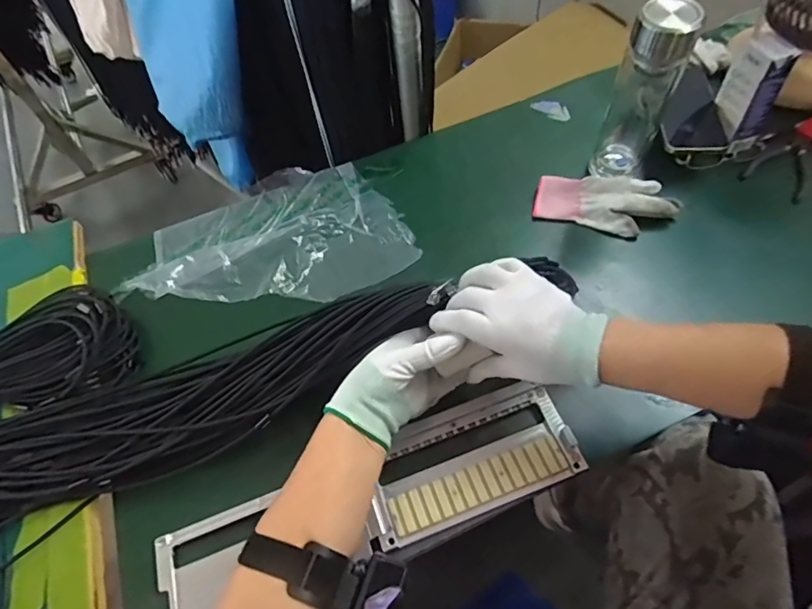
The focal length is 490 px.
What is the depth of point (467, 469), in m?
0.46
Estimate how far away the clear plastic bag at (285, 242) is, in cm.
63.3
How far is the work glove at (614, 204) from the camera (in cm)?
60.9
